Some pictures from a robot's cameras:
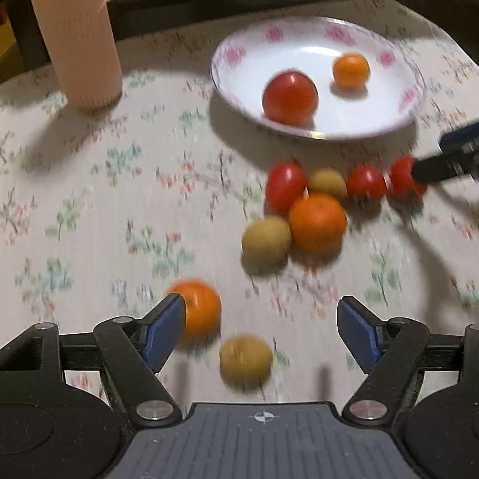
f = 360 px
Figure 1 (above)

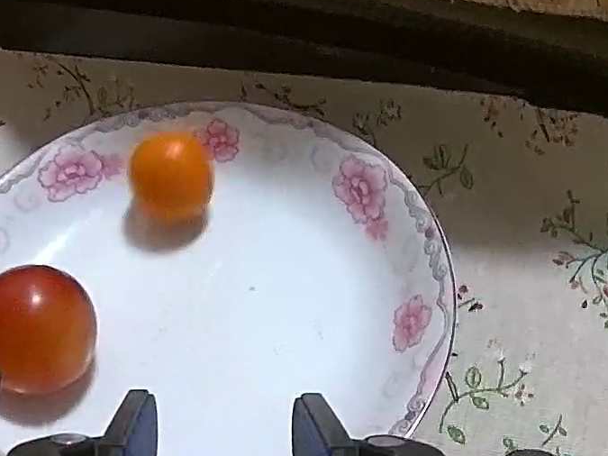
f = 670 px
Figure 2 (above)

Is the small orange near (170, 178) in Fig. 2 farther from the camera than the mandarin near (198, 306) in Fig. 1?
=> yes
